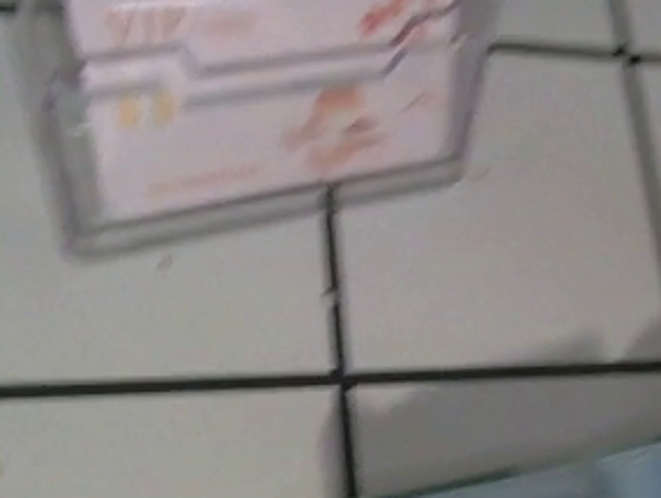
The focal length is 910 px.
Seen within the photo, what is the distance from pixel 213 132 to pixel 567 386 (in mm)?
112

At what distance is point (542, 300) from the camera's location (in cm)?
24.6

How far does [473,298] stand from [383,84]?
6.1cm

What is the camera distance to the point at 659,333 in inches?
9.82

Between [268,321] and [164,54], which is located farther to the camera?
[268,321]

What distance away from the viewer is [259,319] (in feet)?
0.751

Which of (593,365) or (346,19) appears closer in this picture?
(346,19)

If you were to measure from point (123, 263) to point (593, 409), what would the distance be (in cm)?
12.7

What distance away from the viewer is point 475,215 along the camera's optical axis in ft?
0.825

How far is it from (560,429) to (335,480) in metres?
0.062

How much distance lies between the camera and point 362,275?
0.238m

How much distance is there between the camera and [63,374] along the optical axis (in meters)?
0.215

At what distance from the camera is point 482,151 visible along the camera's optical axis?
260 millimetres

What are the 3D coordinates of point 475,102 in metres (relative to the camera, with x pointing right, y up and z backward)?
(0.043, 0.042, -0.265)

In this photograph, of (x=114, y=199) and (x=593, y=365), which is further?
(x=593, y=365)

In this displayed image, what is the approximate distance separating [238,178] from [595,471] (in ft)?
0.377

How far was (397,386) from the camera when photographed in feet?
0.753

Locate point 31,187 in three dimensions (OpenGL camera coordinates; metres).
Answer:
(-0.072, 0.014, -0.230)

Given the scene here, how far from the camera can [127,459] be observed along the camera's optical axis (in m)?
0.211

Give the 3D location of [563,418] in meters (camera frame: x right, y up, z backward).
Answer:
(0.062, -0.045, -0.235)

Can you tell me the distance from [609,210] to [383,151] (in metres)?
0.072
